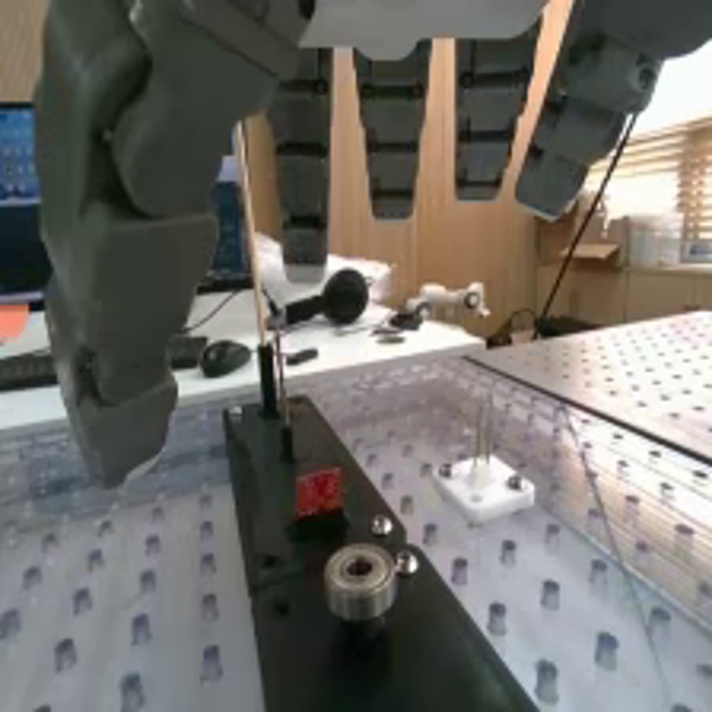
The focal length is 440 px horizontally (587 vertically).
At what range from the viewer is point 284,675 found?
13.1cm

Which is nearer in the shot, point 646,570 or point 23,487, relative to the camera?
point 646,570

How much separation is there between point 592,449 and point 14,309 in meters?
1.054

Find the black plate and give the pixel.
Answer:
(319, 595)

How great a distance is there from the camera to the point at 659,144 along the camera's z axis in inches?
107.64

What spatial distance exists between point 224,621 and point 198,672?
0.019 metres

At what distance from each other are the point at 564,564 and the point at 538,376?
0.243 metres

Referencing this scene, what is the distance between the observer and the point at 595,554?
0.598 feet

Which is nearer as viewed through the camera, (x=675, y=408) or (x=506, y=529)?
(x=506, y=529)

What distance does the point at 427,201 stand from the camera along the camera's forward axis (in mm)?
2919

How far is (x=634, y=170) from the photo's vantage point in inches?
112.87

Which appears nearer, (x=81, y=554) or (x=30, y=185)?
(x=81, y=554)

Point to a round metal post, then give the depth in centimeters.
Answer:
[360,583], 13.8 centimeters

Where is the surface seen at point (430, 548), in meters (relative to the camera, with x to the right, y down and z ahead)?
(0.031, 0.065, 0.192)

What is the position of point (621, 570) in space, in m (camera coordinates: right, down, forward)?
(0.104, 0.065, 0.173)

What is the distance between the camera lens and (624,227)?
2.828 metres

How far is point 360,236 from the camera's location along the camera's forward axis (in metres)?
2.776

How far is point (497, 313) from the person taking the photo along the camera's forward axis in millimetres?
3249

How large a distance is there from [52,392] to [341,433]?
0.618 meters
